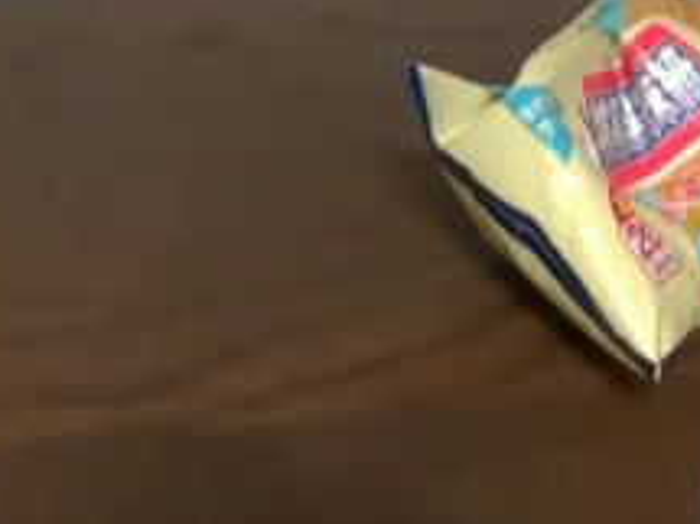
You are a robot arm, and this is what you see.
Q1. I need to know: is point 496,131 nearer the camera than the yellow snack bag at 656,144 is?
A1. Yep

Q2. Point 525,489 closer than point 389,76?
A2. Yep

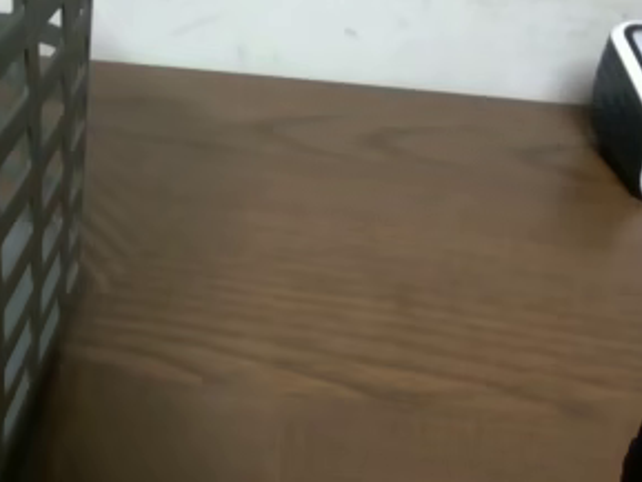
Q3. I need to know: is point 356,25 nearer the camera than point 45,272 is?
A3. Nope

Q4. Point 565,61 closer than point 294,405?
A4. Nope

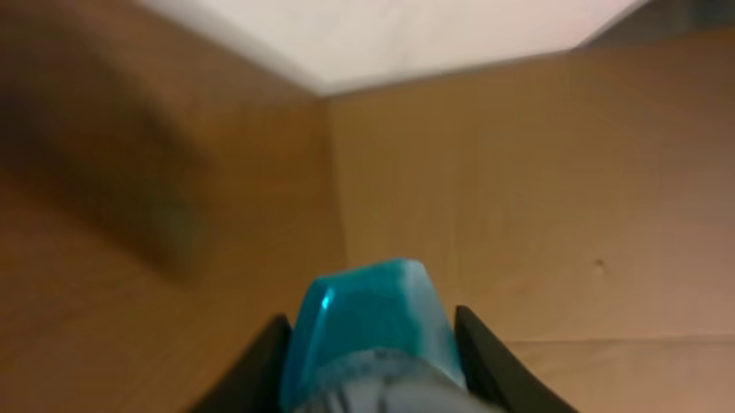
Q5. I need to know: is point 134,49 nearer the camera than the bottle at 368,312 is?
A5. Nope

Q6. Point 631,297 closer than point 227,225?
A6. Nope

